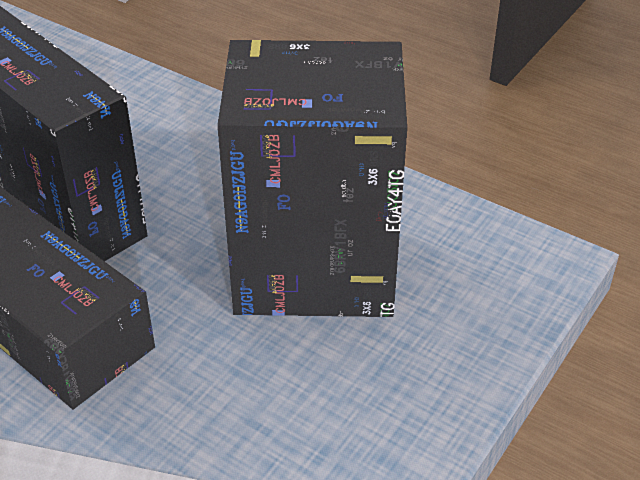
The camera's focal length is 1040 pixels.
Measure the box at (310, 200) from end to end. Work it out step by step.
Actual size ≈ 12.6 cm
Edges: (309, 315), (313, 41)
Apparent size = √((313 − 309)² + (315 − 41)²) = 274 px
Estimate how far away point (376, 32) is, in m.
1.99
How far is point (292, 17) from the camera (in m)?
2.03
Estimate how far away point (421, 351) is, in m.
0.47
